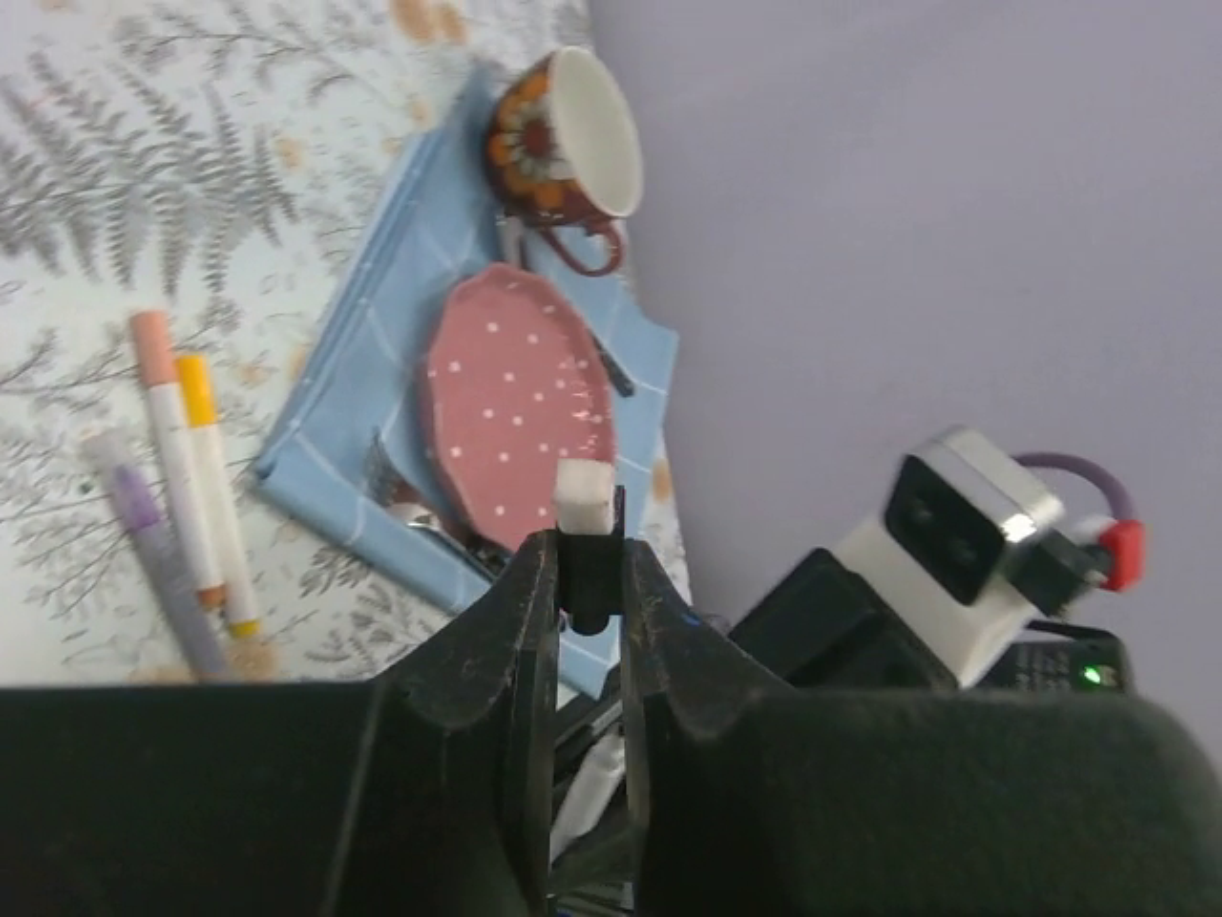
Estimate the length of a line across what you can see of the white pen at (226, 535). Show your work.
Physical span ≈ 12.2 cm
Opposite edges: (192, 356), (246, 636)
Span in the image = sqrt((246 - 192)^2 + (636 - 356)^2) = 285 px
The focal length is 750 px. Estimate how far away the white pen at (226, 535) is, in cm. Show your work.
Distance = focal length * physical span / span in the image = 750 * 12.2 / 285 = 32.1 cm
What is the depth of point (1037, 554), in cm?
21.1
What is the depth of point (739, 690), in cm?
7.6
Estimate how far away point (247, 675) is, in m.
0.328
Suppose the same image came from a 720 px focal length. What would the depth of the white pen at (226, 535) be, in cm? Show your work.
Distance = focal length * physical span / span in the image = 720 * 12.2 / 285 = 30.8 cm
